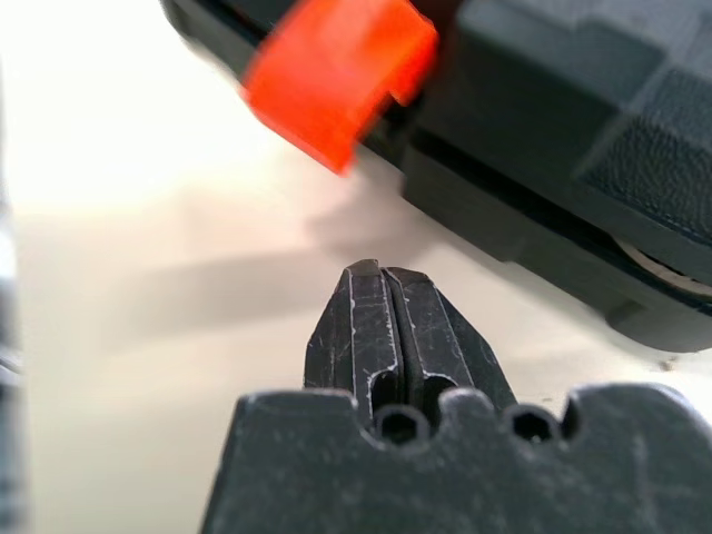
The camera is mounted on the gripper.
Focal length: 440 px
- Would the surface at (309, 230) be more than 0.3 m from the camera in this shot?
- no
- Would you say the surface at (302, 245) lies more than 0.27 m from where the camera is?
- no
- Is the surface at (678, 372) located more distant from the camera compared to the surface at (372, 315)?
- yes
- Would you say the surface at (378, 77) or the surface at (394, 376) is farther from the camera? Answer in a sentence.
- The surface at (378, 77) lies farther out.
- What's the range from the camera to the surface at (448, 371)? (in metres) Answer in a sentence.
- It's about 0.062 m away.
